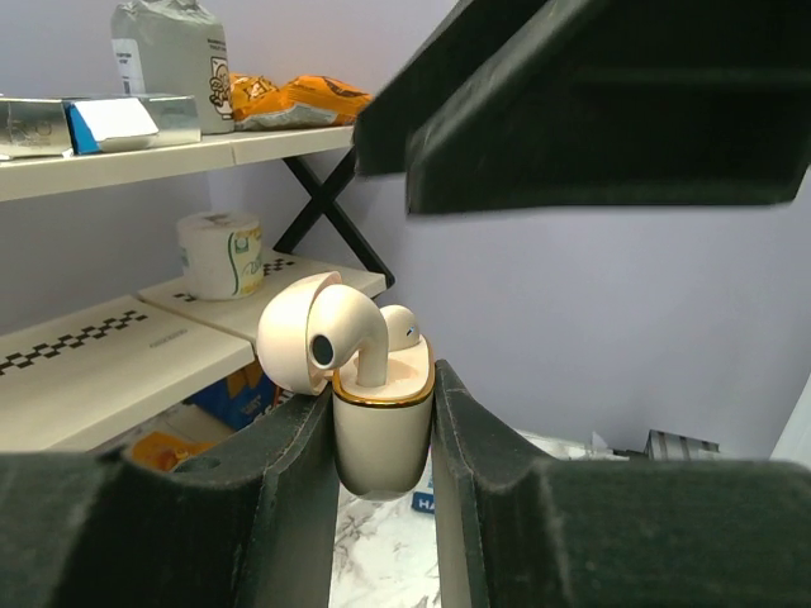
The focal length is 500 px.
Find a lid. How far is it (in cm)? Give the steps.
Pixel: (283, 354)
Edges: (289, 389), (302, 278)
Size in the image = sqrt((302 - 289)^2 + (389 - 278)^2) = 112 px
Physical size: about 2.4 cm
Depth = focal length * physical size / size in the image = 500 * 2.4 / 112 = 10.7 cm
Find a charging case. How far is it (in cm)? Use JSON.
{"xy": [382, 421], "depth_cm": 10.3}
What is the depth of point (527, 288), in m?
0.71
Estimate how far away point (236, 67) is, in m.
0.73
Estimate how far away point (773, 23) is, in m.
0.09
